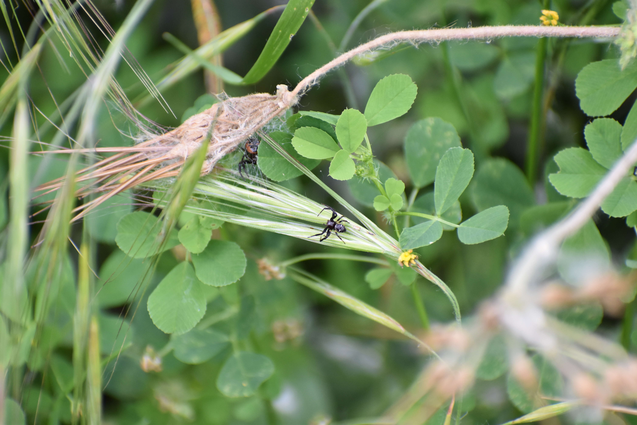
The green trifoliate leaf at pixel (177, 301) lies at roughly 10.0 cm from the camera.
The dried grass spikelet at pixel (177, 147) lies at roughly 8.9 cm from the camera.
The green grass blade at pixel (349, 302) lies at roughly 10.2 cm from the camera.
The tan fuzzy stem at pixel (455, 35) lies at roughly 8.9 cm from the camera.
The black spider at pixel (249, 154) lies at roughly 9.5 cm from the camera.
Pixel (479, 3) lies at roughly 14.4 cm from the camera.
